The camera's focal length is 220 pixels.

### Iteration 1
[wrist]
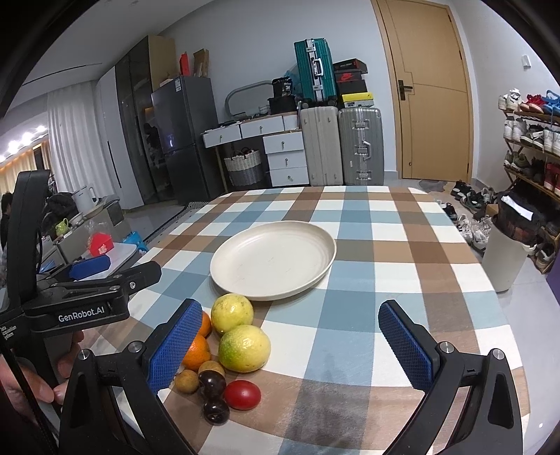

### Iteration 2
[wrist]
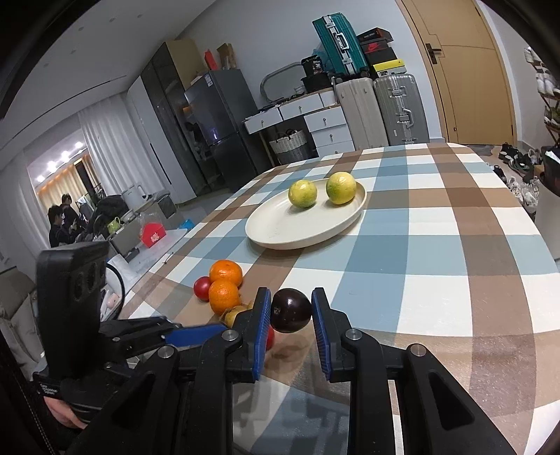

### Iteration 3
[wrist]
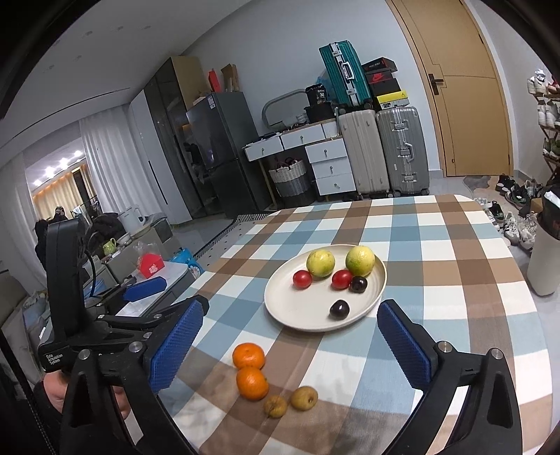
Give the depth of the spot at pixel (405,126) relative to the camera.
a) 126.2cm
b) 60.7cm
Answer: a
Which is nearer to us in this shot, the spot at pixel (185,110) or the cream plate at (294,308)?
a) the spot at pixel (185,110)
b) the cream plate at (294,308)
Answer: b
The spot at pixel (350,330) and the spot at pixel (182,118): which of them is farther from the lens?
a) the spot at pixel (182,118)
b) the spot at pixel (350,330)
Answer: a
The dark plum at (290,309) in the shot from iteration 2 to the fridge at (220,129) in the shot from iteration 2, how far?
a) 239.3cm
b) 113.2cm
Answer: a
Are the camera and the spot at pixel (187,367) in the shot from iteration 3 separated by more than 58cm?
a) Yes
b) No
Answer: b
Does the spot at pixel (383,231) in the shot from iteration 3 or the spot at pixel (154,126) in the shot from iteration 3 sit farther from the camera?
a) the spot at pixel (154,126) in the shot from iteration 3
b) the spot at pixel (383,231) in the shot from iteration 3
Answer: a
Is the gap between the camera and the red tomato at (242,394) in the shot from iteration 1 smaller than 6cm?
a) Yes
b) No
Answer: b
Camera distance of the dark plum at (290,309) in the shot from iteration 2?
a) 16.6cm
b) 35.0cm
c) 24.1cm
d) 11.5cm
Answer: d
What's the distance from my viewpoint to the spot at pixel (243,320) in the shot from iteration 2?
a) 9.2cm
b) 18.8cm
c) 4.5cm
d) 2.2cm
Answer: a
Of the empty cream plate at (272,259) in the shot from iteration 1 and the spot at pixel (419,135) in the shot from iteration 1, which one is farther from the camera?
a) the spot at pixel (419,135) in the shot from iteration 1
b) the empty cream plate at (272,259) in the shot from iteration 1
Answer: a
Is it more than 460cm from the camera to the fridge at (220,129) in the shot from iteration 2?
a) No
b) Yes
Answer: a
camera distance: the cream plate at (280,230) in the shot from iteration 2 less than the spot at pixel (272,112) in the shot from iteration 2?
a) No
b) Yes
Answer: b
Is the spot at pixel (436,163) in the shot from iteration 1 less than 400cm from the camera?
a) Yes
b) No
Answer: a
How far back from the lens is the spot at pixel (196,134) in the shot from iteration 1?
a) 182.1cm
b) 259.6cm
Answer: a
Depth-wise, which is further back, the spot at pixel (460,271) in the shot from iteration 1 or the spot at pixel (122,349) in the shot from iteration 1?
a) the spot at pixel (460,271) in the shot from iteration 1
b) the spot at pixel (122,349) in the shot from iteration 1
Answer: a
